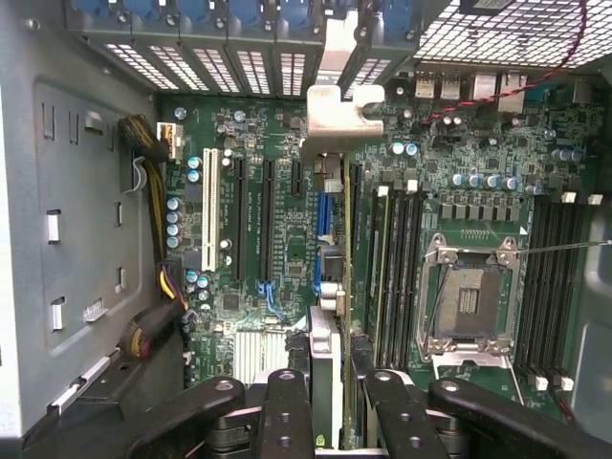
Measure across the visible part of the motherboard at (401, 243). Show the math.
Actual size ≈ 31.1 cm
Edges: (167, 233), (581, 251)
Size in the image = √((581 − 167)² + (251 − 233)²) = 414 px
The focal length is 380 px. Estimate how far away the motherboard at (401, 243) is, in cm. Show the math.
Depth = focal length × actual size / size in the image = 380 × 31.1 / 414 = 28.5 cm
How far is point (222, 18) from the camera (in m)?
0.156
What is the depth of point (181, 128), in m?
0.262
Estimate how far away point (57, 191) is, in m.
0.159
